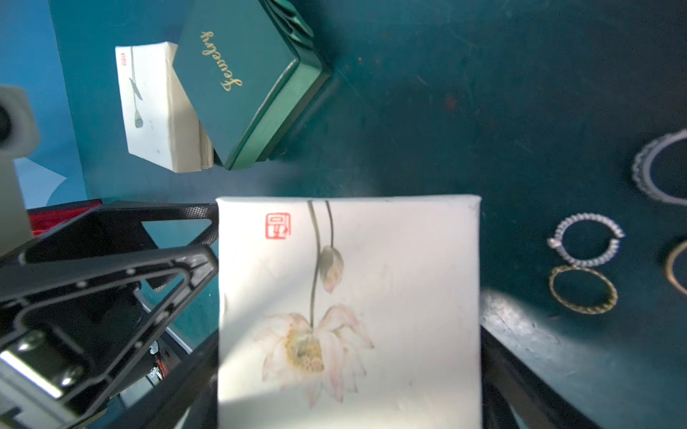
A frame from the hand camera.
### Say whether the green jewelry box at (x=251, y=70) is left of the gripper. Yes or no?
Yes.

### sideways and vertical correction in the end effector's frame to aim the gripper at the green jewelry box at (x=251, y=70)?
The in-plane displacement from the gripper axis to the green jewelry box at (x=251, y=70) amounts to 2.1 in to the left and 3.6 in up.

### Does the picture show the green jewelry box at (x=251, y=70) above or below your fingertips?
The green jewelry box at (x=251, y=70) appears above the fingertips in the picture.

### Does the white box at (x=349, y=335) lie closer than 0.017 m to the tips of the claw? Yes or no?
No.

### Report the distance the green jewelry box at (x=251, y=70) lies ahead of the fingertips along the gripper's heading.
The green jewelry box at (x=251, y=70) is 3.3 in ahead.

